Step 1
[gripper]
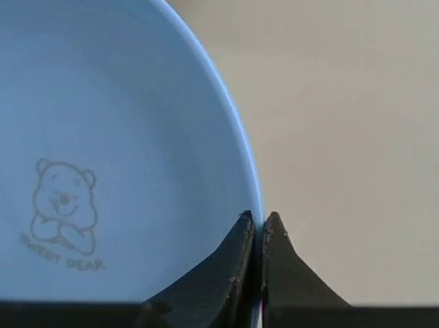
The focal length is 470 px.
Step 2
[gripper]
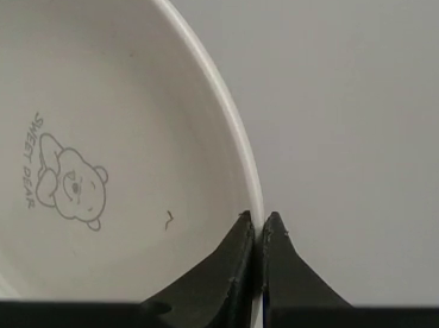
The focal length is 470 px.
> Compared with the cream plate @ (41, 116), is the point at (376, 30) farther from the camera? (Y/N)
Y
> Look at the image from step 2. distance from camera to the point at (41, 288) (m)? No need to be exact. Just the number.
0.22
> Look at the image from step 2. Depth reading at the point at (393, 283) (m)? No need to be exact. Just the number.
0.35
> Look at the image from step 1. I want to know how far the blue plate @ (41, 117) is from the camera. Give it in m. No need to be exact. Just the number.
0.20
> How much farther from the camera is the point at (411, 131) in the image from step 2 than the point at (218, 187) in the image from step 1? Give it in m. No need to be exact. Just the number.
0.14
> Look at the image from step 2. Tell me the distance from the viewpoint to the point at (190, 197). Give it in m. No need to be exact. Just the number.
0.17
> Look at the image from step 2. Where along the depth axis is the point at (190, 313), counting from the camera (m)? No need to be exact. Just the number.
0.07
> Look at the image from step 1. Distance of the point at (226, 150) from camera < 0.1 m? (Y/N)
N
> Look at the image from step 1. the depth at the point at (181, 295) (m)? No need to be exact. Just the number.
0.08
